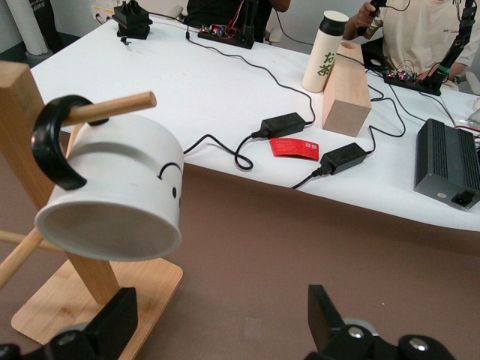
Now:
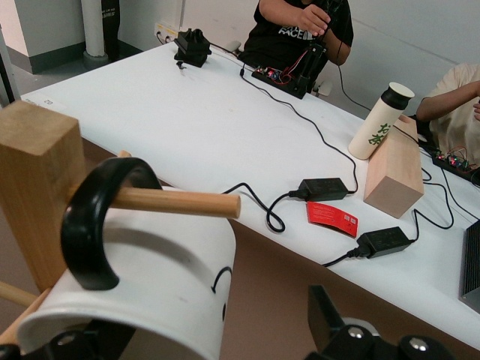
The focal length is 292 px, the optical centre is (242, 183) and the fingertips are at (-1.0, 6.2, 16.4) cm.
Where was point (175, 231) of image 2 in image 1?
[123, 137]
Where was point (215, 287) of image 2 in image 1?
[161, 175]
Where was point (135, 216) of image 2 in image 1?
[94, 134]
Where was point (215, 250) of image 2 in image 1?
[158, 146]
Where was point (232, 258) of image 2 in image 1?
[178, 157]
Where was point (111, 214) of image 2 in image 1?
[77, 138]
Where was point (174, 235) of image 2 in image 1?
[123, 139]
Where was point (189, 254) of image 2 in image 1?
[136, 151]
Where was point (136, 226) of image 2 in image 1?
[95, 140]
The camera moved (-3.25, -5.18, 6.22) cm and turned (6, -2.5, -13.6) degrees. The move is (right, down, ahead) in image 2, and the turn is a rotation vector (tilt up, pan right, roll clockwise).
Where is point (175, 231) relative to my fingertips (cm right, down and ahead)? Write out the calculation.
Same point in image 1: (123, 137)
Lens distortion: small
Corrected for the turn = (123, 137) rotated by (-6, 2.5, 13.6) degrees = (149, 144)
Parallax in y = 144 - 231 = -87 px
Pixels from centre = 144 - 183 = -39 px
Depth = (focal length * move down - pixels from centre * move ahead) / parallax = (292 * (-5.18) - (-39) * 6.22) / (-87) = (-1512.56 - (-242.58)) / (-87) = -1269.98 / (-87) = 14.6 cm
Right of the camera = (x - centre x) * depth / focal length = (175 - 242) * 14.6 / 292 = -3.3 cm
Down from the camera = (y - centre y) * depth / focal length = (231 - 183) * 14.6 / 292 = 2.4 cm
From the fingertips = (right, down, depth) - fingertips = (-3.3, 2.4, 14.6) - (-1.0, 6.2, 16.4) = (-2.3, -3.8, -1.8) cm
Between the fingers? no
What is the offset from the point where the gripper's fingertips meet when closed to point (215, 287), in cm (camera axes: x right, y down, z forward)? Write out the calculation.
Same point in image 1: (161, 175)
Lens distortion: small
Corrected for the turn = (161, 175) rotated by (-6, 2.5, 13.6) degrees = (175, 188)
Parallax in y = 188 - 287 = -99 px
Pixels from centre = 188 - 183 = 5 px
Depth = (focal length * move down - pixels from centre * move ahead) / parallax = (292 * (-5.18) - 5 * 6.22) / (-99) = (-1512.56 - 31.1) / (-99) = -1543.66 / (-99) = 15.6 cm
Right of the camera = (x - centre x) * depth / focal length = (215 - 242) * 15.6 / 292 = -1.4 cm
Down from the camera = (y - centre y) * depth / focal length = (287 - 183) * 15.6 / 292 = 5.6 cm
From the fingertips = (right, down, depth) - fingertips = (-1.4, 5.6, 15.6) - (-1.0, 6.2, 16.4) = (-0.4, -0.6, -0.8) cm
Between the fingers? yes
